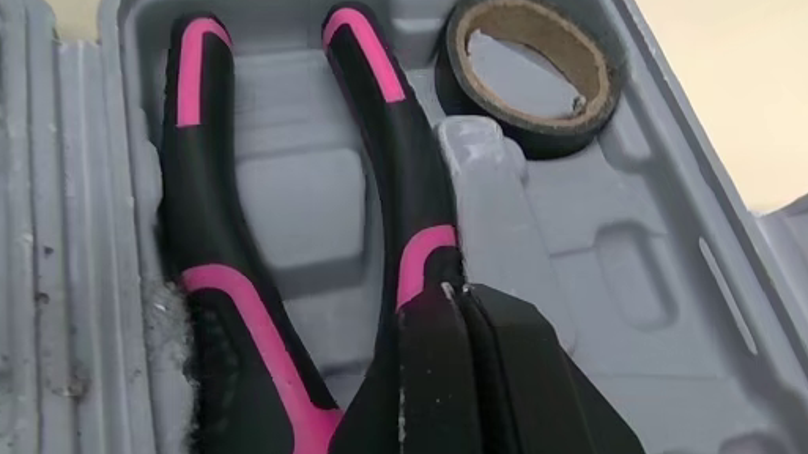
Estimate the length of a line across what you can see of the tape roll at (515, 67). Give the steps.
Physical size ~ 4.2 cm
Edges: (444, 30), (609, 117)
Apparent size = sqrt((609 - 444)**2 + (117 - 30)**2) = 187 px
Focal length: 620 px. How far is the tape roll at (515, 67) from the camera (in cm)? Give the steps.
Distance = focal length * physical size / apparent size = 620 * 4.2 / 187 = 13.9 cm
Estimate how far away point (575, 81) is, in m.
0.146
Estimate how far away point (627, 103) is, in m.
0.142
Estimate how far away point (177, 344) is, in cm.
9.8
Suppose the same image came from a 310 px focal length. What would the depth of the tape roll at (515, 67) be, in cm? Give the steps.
Distance = focal length * physical size / apparent size = 310 * 4.2 / 187 = 7.0 cm
